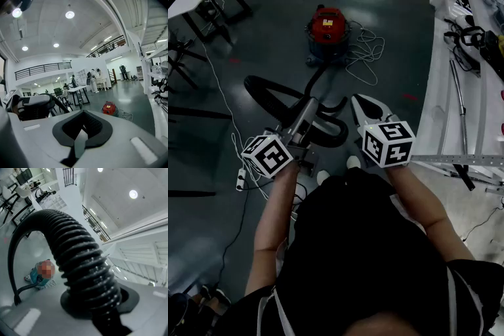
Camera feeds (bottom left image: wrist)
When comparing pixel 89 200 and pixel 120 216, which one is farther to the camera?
pixel 89 200

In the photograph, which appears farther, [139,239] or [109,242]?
[109,242]

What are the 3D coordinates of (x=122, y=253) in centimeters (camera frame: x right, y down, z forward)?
(231.0, 10.0, 287.8)

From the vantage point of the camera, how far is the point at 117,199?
10.921 ft

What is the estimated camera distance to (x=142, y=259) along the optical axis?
1643 millimetres

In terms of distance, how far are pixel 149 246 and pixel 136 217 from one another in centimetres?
399.0

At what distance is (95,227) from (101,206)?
353.0 centimetres

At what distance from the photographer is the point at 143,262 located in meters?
0.604

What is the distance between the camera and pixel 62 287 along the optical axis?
1.297m

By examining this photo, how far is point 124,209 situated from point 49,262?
635.9 centimetres

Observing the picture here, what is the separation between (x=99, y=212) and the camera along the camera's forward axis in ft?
22.322

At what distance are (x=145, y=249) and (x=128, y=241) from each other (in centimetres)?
76.4

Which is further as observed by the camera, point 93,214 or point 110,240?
point 93,214

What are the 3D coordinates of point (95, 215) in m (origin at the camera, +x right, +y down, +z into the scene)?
(1.614, -5.826, 7.748)

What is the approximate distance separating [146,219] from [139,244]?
2.846 m

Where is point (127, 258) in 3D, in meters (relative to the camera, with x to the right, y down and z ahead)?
(2.600, 0.412, 2.753)

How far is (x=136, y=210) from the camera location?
2517mm

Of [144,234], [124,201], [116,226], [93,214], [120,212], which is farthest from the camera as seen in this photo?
[93,214]

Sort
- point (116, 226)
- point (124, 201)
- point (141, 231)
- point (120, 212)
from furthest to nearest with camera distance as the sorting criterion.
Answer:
1. point (116, 226)
2. point (120, 212)
3. point (124, 201)
4. point (141, 231)

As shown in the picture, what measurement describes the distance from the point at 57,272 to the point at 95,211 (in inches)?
363.07

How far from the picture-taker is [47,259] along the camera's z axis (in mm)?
1699

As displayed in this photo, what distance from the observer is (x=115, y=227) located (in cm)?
613.4

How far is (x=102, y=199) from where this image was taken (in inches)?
185.64
